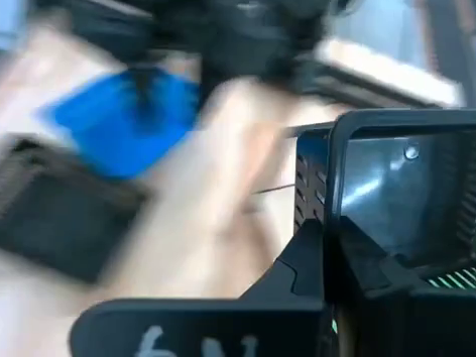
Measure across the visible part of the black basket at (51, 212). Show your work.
Physical size ≈ 11.7 cm
Opposite edges: (29, 259), (71, 154)
Size in the image = √((71 - 29)² + (259 - 154)²) = 113 px
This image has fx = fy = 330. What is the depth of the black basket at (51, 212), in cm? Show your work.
Depth = focal length × physical size / size in the image = 330 × 11.7 / 113 = 34.2 cm
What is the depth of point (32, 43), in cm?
46.0
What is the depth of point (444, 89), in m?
0.77
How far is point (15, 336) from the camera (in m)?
0.30
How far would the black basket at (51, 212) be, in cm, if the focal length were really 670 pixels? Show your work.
Depth = focal length × physical size / size in the image = 670 × 11.7 / 113 = 69.4 cm
